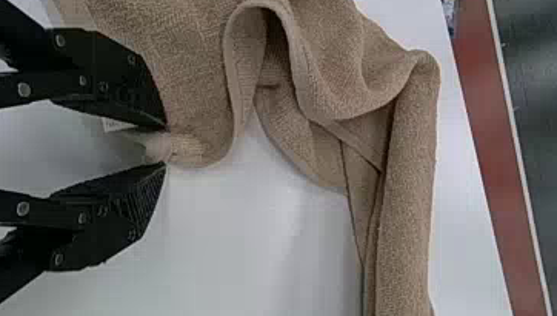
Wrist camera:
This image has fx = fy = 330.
Q1. Distance from the pale tag at x=117, y=125 to pixel x=553, y=128?
A1. Approximately 13.4 ft

Q2. Compute the depth of the pale tag at x=117, y=125 in camera coordinates.
A2. Approximately 0.6 ft

Q3. what depth is pixel x=102, y=60 at
A3. Approximately 0.4 ft

Q4. What's the z-distance of pixel x=133, y=282 from the camera?
A4. Approximately 0.6 ft

